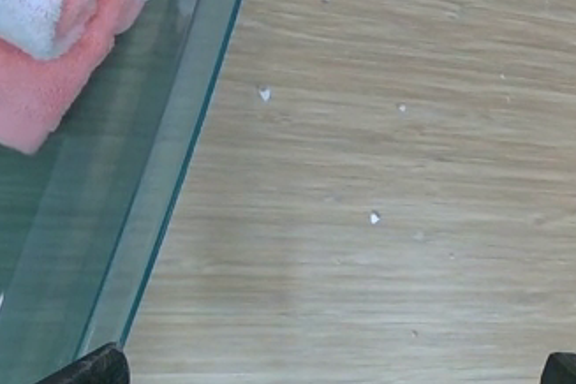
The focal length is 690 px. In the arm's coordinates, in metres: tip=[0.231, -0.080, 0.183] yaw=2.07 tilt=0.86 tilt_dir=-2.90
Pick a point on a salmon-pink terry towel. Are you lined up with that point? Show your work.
Salmon-pink terry towel: pixel (13, 94)
Going straight down, the gripper lands at: (234, 299)
Error right in the image: about -0.086 m
Error up in the image: about 0.081 m
Image right, in the arm's axes = (cos(yaw), sin(yaw)) = (cos(2.07), sin(2.07)) = (-0.479, 0.878)
Image up, in the arm's axes = (-sin(yaw), cos(yaw)) = (-0.878, -0.479)
Move = error right * image right + error up * image up = -0.086 * (-0.479, 0.878) + 0.081 * (-0.878, -0.479) = (-0.030, -0.114) m
Target = tip + move = (0.231, -0.080) + (-0.030, -0.114) = (0.201, -0.194) m
Distance to move = sqrt((-0.030)^2 + (-0.114)^2) = 0.118 m
Lined up (within 0.02 m)? 0.118 >= 0.02, so no
